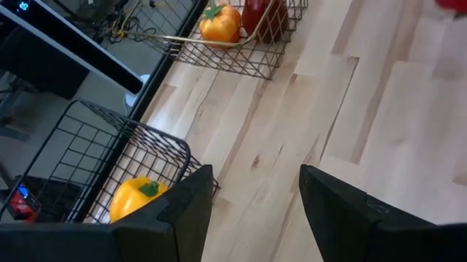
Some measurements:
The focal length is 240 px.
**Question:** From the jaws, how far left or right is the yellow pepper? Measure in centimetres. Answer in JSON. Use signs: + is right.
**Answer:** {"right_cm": -14.9}

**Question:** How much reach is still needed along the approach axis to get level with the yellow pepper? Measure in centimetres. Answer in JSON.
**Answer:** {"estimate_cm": 19.1}

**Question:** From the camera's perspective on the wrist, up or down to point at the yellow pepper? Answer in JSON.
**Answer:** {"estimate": "down"}

